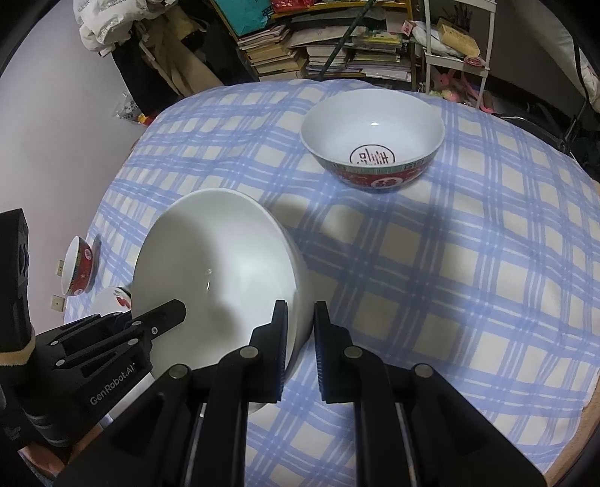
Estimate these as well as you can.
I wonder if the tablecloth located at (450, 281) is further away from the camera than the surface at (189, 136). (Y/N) N
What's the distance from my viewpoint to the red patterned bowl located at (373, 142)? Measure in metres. about 0.196 metres
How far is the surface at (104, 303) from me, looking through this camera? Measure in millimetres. about 211 millimetres
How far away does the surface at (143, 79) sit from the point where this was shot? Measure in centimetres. about 60.8 centimetres
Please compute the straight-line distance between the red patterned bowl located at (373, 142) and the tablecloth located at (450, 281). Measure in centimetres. about 14.2 centimetres
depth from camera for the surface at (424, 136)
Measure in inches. about 6.4 inches
